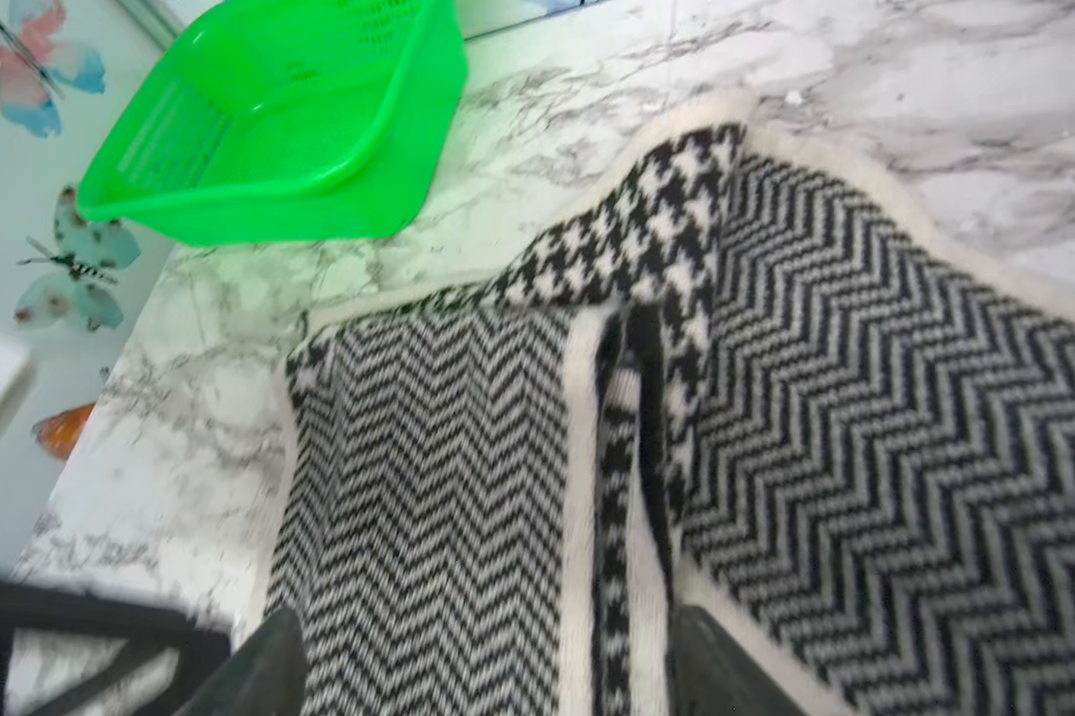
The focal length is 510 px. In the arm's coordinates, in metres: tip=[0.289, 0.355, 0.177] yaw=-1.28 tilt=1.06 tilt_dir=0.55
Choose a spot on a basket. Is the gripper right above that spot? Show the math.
Basket: at (290, 215)
Where the gripper would land: (614, 663)
Gap right in the image: about -0.200 m
Gap up in the image: about 0.275 m
Image right, in the arm's axes = (cos(yaw), sin(yaw)) = (cos(-1.28), sin(-1.28)) = (0.287, -0.958)
Image up, in the arm's axes = (-sin(yaw), cos(yaw)) = (0.958, 0.287)
Move = gap right * image right + gap up * image up = -0.200 * (0.287, -0.958) + 0.275 * (0.958, 0.287) = (0.206, 0.271) m
Goal = tip + move = (0.289, 0.355) + (0.206, 0.271) = (0.495, 0.626) m
Length of the move = sqrt(0.206^2 + 0.271^2) = 0.340 m
Lined up (within 0.02 m)? 0.340 >= 0.02, so no
